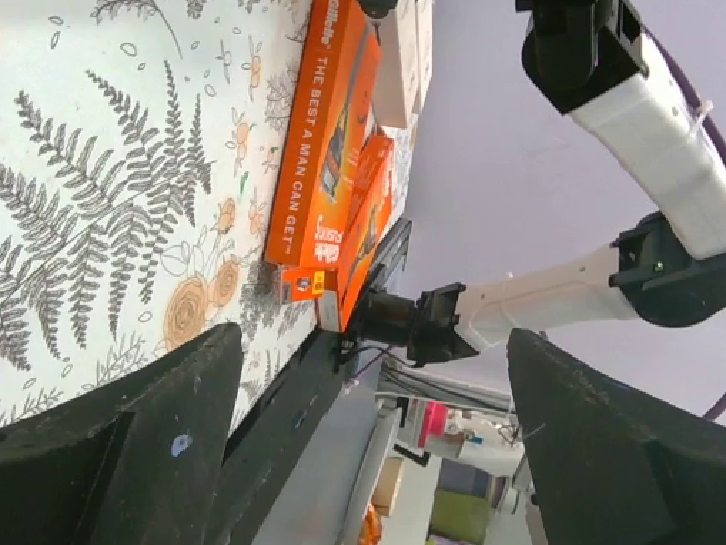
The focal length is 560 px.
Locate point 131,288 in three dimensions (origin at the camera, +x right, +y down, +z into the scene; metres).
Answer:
(-0.094, 0.007, 0.230)

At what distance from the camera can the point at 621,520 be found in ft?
0.26

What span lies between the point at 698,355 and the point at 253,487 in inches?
30.68

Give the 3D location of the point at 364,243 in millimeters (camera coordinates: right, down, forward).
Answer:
(2, -28, 538)

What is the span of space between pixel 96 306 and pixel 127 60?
0.09m

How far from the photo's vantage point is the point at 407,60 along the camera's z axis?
503 mm

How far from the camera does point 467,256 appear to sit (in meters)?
0.95

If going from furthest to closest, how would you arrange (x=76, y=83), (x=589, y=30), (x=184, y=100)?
1. (x=589, y=30)
2. (x=184, y=100)
3. (x=76, y=83)

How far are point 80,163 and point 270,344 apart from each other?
0.24 m

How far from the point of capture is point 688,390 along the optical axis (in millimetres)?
916

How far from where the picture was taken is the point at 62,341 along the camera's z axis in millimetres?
197

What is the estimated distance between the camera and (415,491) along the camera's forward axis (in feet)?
9.23

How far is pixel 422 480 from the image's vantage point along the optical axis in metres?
2.86

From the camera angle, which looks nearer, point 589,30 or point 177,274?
point 177,274

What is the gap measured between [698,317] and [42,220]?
48.8cm

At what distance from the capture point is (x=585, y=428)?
93 millimetres

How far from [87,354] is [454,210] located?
769 millimetres

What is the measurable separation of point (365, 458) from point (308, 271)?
72.5cm

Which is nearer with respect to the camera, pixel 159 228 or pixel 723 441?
pixel 723 441

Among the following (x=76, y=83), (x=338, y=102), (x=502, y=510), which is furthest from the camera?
(x=502, y=510)

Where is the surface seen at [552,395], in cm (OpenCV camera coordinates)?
(3.8, 2.5, 11.0)

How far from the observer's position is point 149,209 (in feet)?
0.75

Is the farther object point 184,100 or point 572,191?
point 572,191
